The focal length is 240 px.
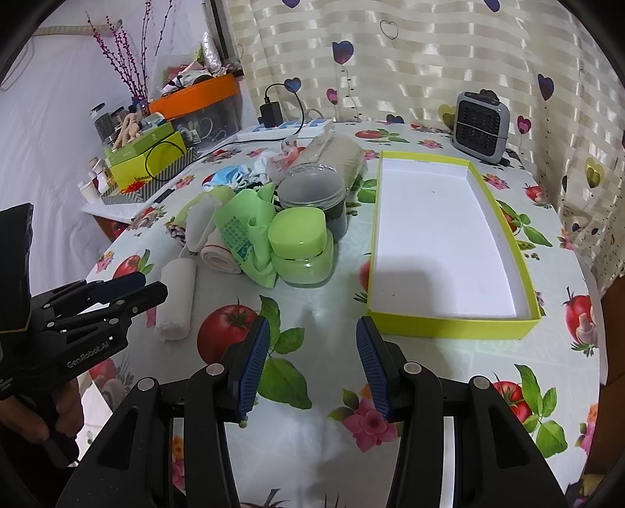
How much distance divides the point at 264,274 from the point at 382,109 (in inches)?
21.63

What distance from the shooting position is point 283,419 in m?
0.148

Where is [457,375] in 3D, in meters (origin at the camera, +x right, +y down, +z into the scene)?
(0.113, 0.087, 0.145)

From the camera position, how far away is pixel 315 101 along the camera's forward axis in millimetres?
561

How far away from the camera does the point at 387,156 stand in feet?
1.099

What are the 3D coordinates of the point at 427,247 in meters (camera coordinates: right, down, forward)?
(0.124, -0.016, 0.234)

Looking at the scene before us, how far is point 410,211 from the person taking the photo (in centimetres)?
27.4

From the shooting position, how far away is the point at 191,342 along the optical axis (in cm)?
20.3

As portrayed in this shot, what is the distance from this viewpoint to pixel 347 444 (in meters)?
0.129

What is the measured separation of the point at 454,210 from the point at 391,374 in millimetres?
271

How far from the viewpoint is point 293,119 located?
62.4cm

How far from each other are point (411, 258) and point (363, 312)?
0.254 feet

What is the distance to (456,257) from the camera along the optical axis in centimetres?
21.8

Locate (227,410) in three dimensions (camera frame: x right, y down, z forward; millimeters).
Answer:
(-27, 47, 63)

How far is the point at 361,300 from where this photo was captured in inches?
8.21

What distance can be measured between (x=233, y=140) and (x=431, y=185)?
0.603m

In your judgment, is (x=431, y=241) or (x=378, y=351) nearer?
(x=378, y=351)

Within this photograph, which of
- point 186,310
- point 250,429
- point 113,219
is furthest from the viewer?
point 113,219

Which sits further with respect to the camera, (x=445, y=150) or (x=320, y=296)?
(x=445, y=150)

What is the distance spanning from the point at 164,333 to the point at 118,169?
26.09 inches

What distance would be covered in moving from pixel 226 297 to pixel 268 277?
0.052 m

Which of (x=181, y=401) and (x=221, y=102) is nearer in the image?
(x=181, y=401)

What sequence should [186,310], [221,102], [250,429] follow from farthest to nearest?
[221,102], [186,310], [250,429]
